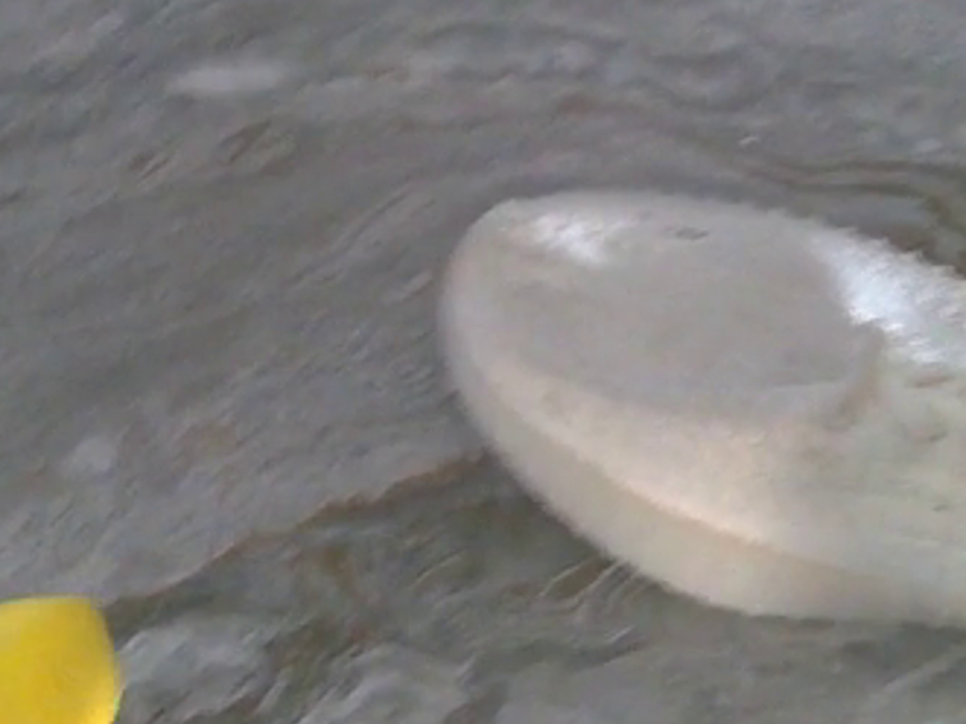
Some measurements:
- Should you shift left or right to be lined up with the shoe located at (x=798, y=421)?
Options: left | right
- right
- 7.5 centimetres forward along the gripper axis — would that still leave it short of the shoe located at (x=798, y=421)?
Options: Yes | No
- Yes
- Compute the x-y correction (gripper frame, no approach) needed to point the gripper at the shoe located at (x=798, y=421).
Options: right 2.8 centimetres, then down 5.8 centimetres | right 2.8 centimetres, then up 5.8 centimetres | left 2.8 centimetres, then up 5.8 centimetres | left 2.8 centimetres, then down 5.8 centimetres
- right 2.8 centimetres, then down 5.8 centimetres
